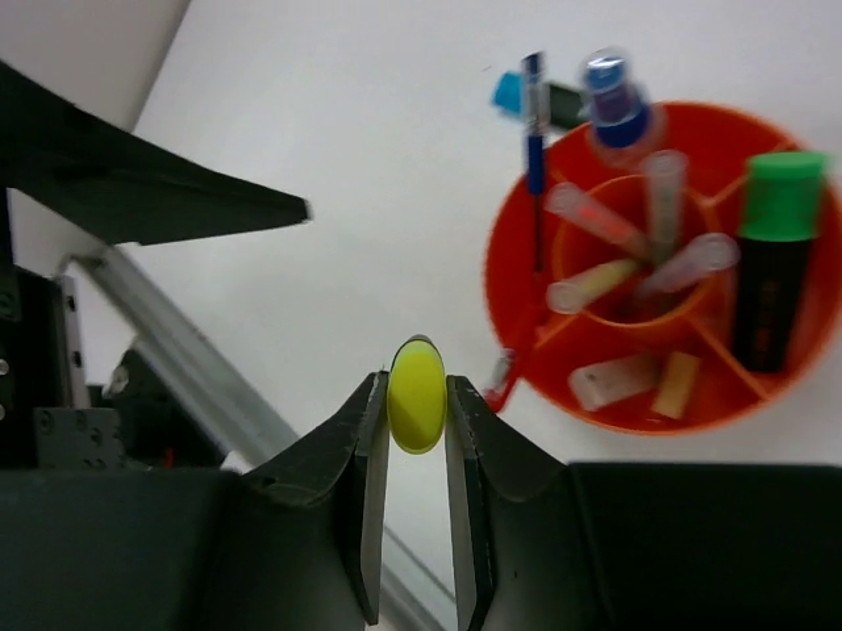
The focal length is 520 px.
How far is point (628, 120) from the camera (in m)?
0.197
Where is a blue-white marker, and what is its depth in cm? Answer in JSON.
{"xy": [613, 101], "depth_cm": 18.7}
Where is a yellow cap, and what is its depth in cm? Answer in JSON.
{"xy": [416, 395], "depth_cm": 12.9}
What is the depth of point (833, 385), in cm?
25.7
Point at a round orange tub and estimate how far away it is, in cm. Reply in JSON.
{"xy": [516, 313], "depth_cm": 26.3}
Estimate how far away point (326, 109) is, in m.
0.469
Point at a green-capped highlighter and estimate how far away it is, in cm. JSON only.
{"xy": [775, 250], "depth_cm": 20.8}
